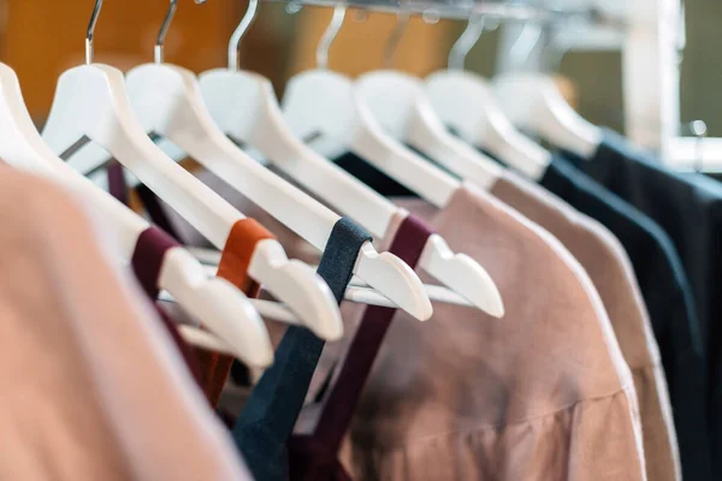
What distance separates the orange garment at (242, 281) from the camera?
0.793 m.

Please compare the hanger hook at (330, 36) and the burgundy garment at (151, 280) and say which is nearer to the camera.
The burgundy garment.

